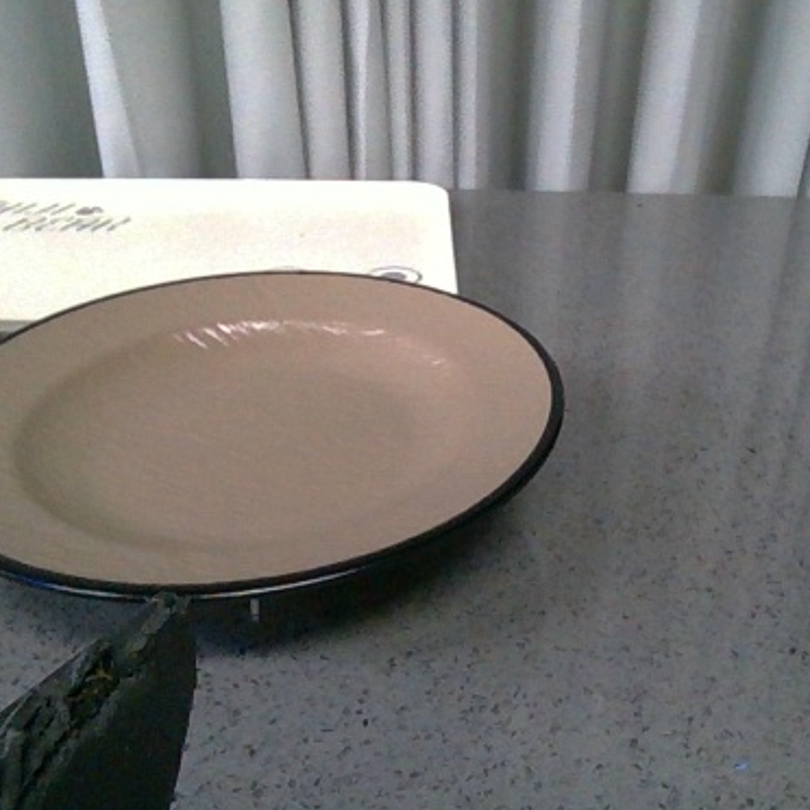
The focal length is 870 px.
[request] Is the grey-beige plate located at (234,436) leftward or rightward of the gripper? Tell me briefly.
[reply] Left for the grey-beige plate.
[request] Robot, how far forward along the tool axis is the grey-beige plate from your fingertips? Tell me briefly.
[reply] The grey-beige plate is 0.217 metres ahead.
